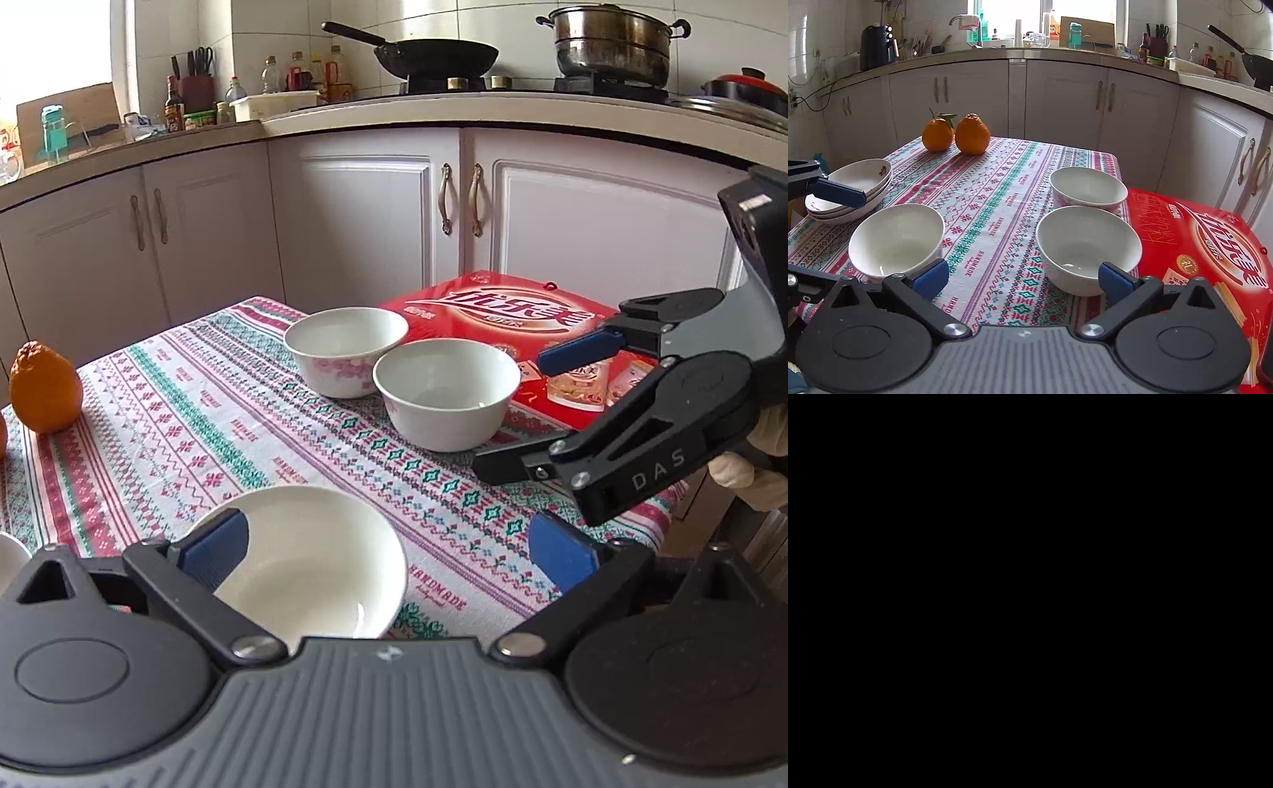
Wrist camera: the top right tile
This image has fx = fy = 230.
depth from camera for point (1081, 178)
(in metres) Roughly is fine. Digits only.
0.37

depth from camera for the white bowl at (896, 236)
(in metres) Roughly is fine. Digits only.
0.25

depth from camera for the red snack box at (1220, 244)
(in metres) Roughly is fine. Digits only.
0.31

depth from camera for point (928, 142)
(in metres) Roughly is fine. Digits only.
0.52

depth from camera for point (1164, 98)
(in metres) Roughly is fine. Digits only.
0.94

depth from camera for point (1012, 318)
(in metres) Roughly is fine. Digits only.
0.20

